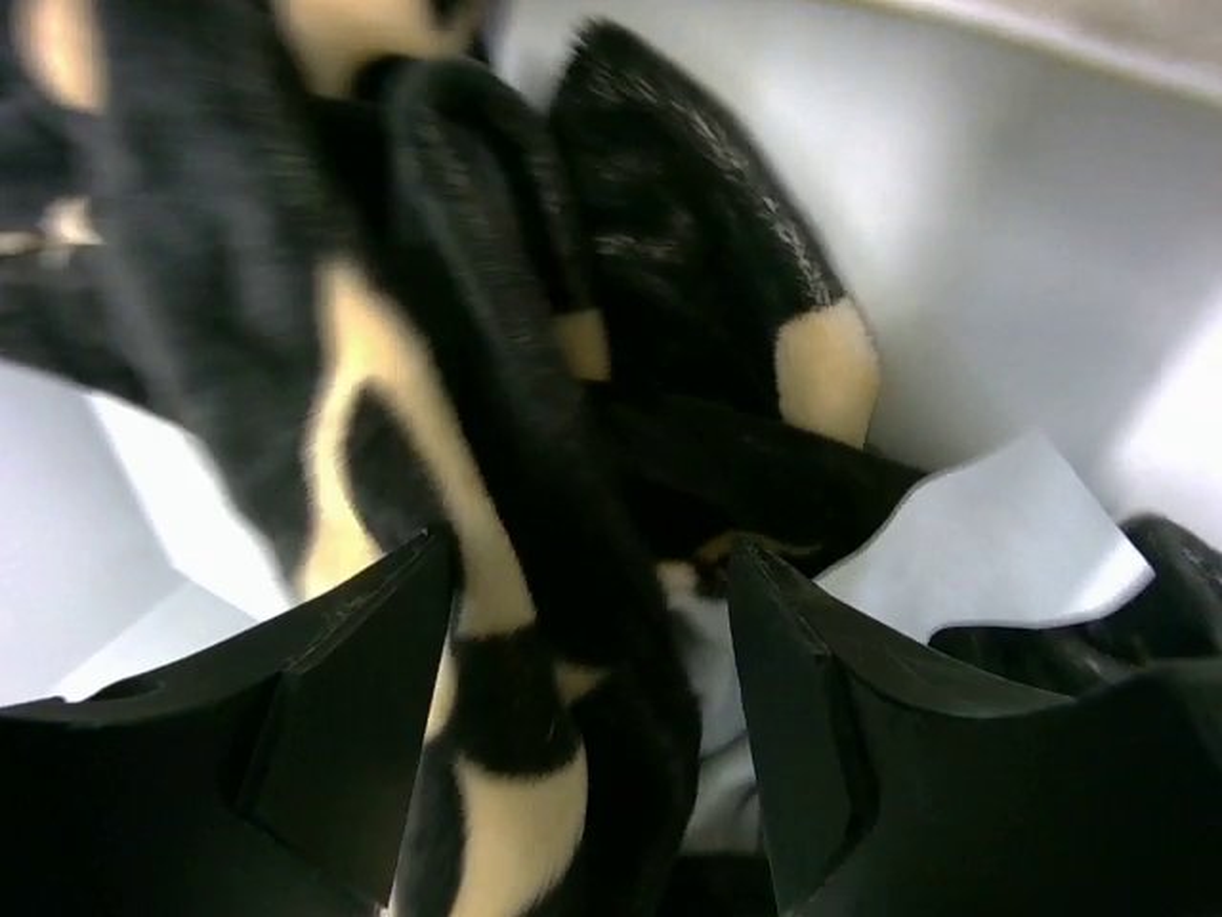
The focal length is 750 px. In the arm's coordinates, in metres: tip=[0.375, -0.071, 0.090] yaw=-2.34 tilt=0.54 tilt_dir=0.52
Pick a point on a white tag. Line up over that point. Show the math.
White tag: pixel (1003, 543)
Spot straight below the gripper: (674, 439)
Offset right in the image ≈ 0.072 m
Offset up in the image ≈ 0.004 m
Image right, in the arm's axes = (cos(yaw), sin(yaw)) = (cos(-2.34), sin(-2.34)) = (-0.696, -0.718)
Image up, in the arm's axes = (-sin(yaw), cos(yaw)) = (0.718, -0.696)
Move = offset right * image right + offset up * image up = 0.072 * (-0.696, -0.718) + 0.004 * (0.718, -0.696) = (-0.047, -0.054) m
New position = tip + move = (0.375, -0.071) + (-0.047, -0.054) = (0.328, -0.125) m
Distance to move = sqrt((-0.047)^2 + (-0.054)^2) = 0.072 m
Already lined up (within 0.02 m)? 0.072 >= 0.02, so no
